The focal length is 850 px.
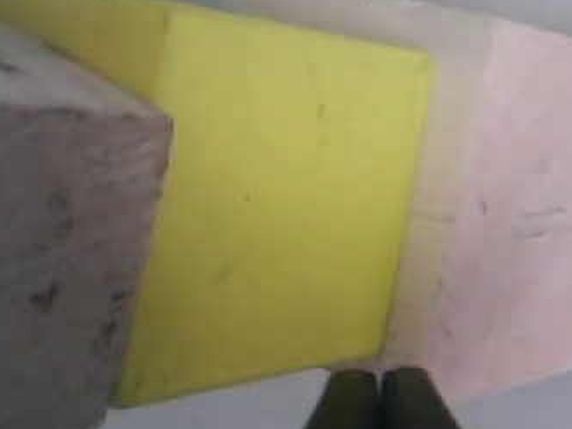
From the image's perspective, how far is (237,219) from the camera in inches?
5.38

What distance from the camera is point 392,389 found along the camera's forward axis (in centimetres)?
10.7

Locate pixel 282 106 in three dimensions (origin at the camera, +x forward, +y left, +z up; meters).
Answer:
(0.137, 0.001, 0.017)

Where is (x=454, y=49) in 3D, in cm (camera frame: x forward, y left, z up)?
(15.6, -3.1, 3.1)

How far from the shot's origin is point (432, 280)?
0.160 meters

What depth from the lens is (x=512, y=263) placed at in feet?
0.563

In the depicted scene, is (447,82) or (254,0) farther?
(254,0)

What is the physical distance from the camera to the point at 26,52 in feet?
0.437

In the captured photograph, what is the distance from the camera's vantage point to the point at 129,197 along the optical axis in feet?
0.403

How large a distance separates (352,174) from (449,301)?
32 millimetres

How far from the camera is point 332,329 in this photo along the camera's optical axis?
157 mm

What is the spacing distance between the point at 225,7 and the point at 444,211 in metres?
0.079

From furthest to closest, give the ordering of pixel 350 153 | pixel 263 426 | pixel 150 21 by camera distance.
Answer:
1. pixel 263 426
2. pixel 350 153
3. pixel 150 21

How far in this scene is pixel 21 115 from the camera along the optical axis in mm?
112

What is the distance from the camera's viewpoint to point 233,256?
0.138 meters

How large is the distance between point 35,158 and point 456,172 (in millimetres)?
76

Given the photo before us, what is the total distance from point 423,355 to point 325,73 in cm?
5.8

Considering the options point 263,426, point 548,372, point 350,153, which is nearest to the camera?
point 350,153

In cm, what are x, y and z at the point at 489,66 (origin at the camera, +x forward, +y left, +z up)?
(15.2, -3.7, 2.7)

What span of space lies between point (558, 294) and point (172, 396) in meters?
0.095

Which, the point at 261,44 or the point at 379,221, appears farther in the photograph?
the point at 379,221

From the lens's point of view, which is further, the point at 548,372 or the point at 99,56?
the point at 548,372

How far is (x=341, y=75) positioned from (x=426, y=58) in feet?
0.077
